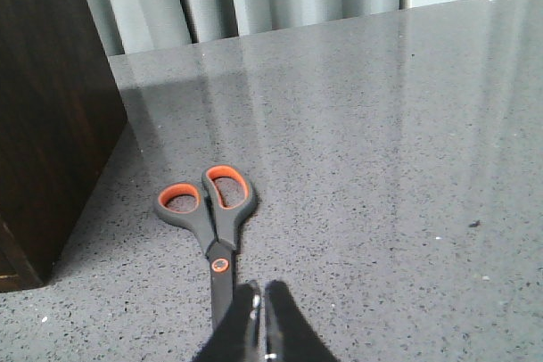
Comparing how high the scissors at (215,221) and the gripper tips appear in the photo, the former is higher.
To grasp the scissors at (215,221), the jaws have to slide left.
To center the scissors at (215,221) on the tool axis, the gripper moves 1.2 in to the left and 2.3 in down.
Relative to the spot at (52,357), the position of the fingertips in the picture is higher.
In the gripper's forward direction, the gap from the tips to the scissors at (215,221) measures 7.6 in.
